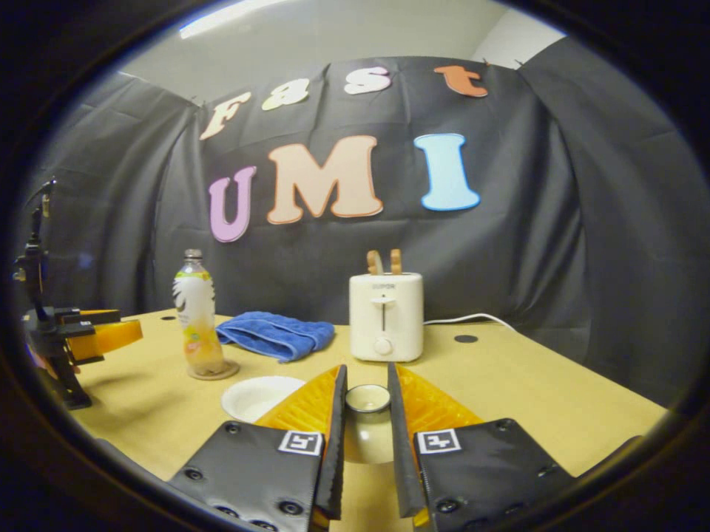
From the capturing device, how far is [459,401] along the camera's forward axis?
0.789 ft

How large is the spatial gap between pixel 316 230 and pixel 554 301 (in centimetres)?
82.6

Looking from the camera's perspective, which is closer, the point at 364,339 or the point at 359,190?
the point at 364,339

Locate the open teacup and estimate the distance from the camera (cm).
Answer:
(259, 395), 19.6 cm

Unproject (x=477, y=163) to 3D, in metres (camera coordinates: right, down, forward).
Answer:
(0.391, -0.383, 0.632)

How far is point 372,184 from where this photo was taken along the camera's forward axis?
0.719 metres

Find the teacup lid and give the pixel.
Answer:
(367,432)

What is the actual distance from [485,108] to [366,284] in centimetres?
89.5

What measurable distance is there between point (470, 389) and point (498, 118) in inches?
38.37

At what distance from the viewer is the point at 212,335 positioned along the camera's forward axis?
310mm

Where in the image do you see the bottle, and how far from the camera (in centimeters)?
(197, 310), 28.9 centimeters

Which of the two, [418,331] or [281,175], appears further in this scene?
[281,175]

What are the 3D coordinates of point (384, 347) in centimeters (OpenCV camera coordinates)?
(5.1, 16.2, 39.0)

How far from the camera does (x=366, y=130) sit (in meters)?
0.715

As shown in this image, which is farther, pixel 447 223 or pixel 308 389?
pixel 447 223

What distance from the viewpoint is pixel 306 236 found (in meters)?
0.773

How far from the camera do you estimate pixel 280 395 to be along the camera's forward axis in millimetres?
204

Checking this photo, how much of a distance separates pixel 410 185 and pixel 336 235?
11.65 inches

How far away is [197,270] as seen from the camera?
299mm

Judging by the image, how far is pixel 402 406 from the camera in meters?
0.086
